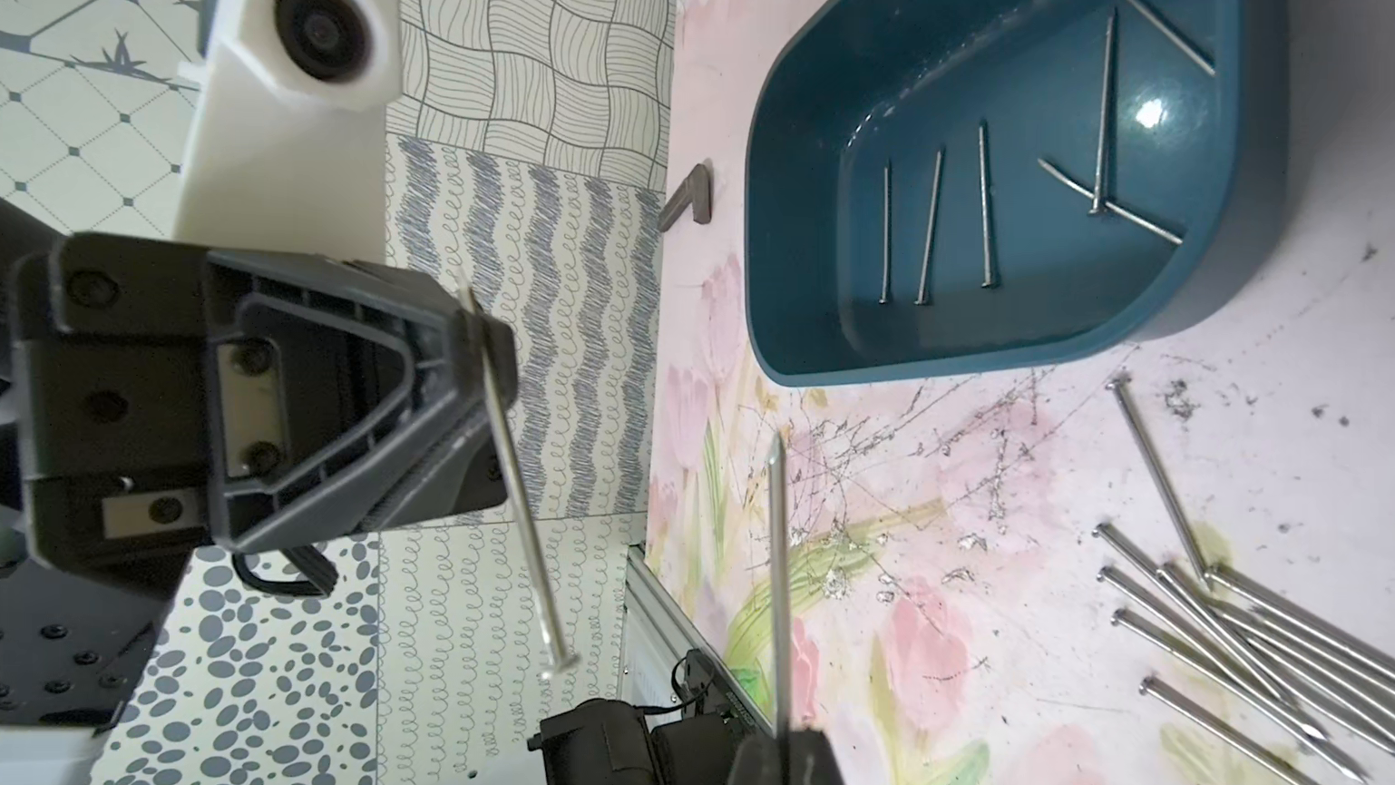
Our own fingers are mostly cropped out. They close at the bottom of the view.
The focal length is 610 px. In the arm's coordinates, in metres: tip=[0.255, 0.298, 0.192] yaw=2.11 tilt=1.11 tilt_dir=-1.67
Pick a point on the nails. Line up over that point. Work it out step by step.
Nails: at (1281, 660)
Going straight down, the gripper lands at: (1278, 631)
Error right in the image ≈ 0.000 m
Error up in the image ≈ -0.008 m
Image right, in the arm's axes = (cos(yaw), sin(yaw)) = (cos(2.11), sin(2.11)) = (-0.513, 0.858)
Image up, in the arm's axes = (-sin(yaw), cos(yaw)) = (-0.858, -0.513)
Move = error right * image right + error up * image up = 0.000 * (-0.513, 0.858) + (-0.008) * (-0.858, -0.513) = (0.007, 0.004) m
Goal = tip + move = (0.255, 0.298) + (0.007, 0.004) = (0.262, 0.302) m
Length of the move = sqrt(0.007^2 + 0.004^2) = 0.008 m
Lined up before the move (within 0.02 m)? 0.008 < 0.02, so yes
